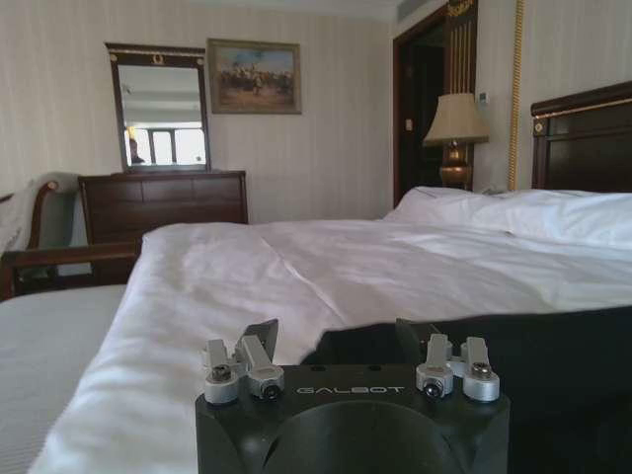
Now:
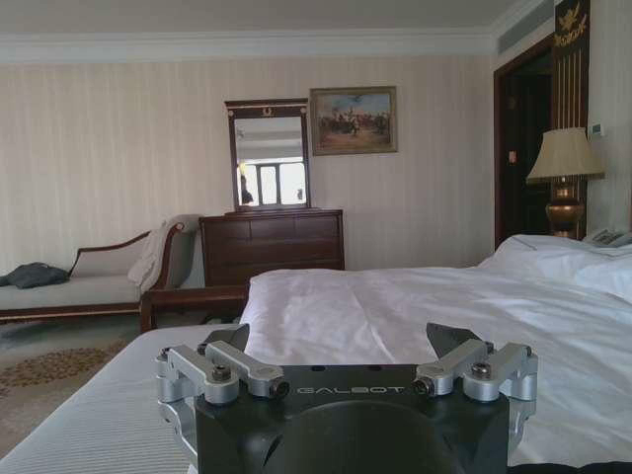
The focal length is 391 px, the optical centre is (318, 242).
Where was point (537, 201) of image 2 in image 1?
[430, 168]
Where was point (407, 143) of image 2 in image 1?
[311, 106]
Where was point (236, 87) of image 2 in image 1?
[119, 28]
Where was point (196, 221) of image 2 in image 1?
[74, 180]
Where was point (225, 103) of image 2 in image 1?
[106, 45]
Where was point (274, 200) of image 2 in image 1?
[169, 164]
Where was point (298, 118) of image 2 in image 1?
[195, 71]
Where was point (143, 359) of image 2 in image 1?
[2, 327]
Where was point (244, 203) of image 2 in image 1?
[134, 164]
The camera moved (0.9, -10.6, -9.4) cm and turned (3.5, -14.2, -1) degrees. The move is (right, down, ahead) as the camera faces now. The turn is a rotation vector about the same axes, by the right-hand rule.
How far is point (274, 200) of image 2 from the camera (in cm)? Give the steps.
In image 1: (169, 164)
Lens distortion: small
With the camera's turn undone = (169, 164) rotated by (-3.5, 14.2, 1) degrees = (274, 191)
Shift in y = 191 - 200 = -9 px, too small to triangulate
Estimated depth ≈ 359.7 cm
